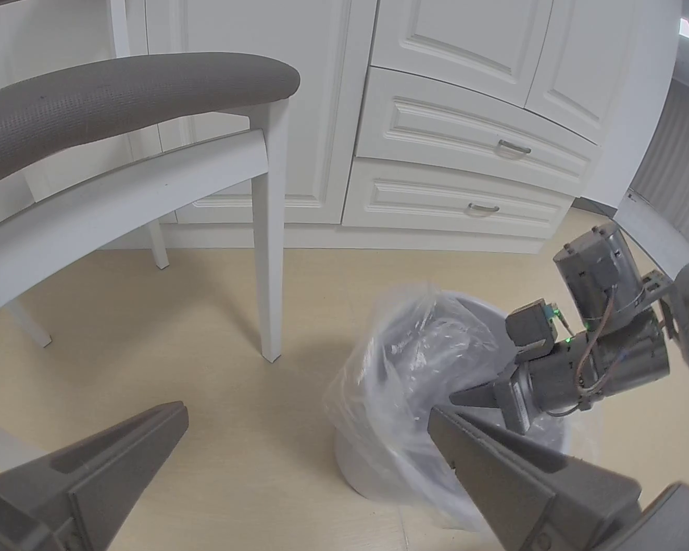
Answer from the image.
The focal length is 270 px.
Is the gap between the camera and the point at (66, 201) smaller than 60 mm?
No.

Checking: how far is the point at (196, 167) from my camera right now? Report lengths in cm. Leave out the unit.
16.3

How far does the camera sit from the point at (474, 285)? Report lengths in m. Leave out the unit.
0.723

